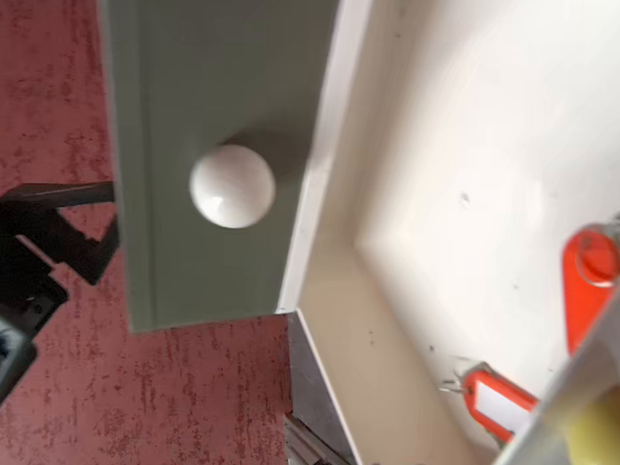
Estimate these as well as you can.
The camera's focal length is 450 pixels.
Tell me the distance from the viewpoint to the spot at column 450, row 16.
7.5 inches
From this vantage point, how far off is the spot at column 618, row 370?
3.9 inches
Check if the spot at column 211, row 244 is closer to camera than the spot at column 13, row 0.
Yes
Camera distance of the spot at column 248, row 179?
6.7 inches
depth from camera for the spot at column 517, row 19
6.2 inches
